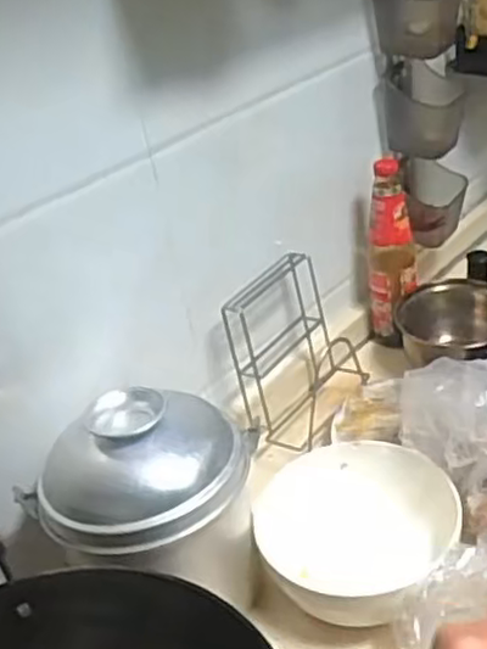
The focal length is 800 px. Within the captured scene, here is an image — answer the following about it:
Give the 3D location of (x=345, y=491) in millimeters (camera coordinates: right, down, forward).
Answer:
(112, 183, 873)

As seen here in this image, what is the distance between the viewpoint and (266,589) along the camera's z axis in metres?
0.814

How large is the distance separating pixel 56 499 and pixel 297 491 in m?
0.275

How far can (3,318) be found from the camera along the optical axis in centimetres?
83.1

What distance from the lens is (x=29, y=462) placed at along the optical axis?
895 millimetres

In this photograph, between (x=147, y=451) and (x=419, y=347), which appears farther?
(x=419, y=347)

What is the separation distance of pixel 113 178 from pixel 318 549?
0.448 m

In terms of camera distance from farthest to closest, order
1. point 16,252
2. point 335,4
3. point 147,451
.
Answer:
point 335,4, point 16,252, point 147,451

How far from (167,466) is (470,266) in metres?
0.623

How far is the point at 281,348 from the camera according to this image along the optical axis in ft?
3.522

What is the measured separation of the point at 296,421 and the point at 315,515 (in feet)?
0.722

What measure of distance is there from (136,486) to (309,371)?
438mm

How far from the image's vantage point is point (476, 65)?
1.200m

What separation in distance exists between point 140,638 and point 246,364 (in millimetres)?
440

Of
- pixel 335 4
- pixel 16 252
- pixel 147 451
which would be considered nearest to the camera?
pixel 147 451

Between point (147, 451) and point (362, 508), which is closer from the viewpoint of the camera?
point (147, 451)

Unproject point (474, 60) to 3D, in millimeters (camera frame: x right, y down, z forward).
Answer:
(353, -404, 1190)

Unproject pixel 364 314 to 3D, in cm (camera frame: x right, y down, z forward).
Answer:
(18.4, -1.5, 119.6)

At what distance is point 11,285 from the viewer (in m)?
0.820

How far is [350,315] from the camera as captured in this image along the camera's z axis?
1192mm

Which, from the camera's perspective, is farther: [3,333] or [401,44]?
[401,44]

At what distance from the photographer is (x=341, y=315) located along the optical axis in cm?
118.7

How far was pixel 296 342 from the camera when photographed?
3.509 feet
